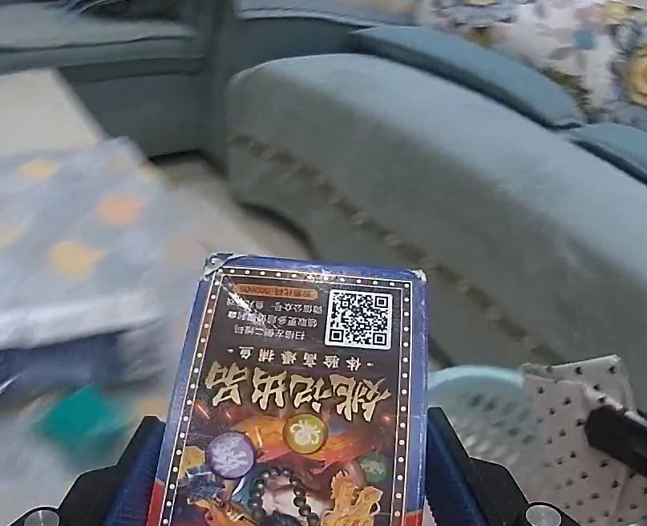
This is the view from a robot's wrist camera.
* **sensor-to-spot at pixel (x=378, y=197) distance:** 0.96 meters
* **Euclidean distance the spot at pixel (x=519, y=38) to the spot at pixel (x=235, y=141):** 0.83 meters
* **farther item, the spot at pixel (x=184, y=257) vs the spot at pixel (x=235, y=141):** The spot at pixel (x=235, y=141)
* **range to the spot at pixel (x=386, y=42):** 1.25 meters
* **3D dist the spot at pixel (x=284, y=31) to the spot at pixel (x=378, y=197):** 0.57 meters
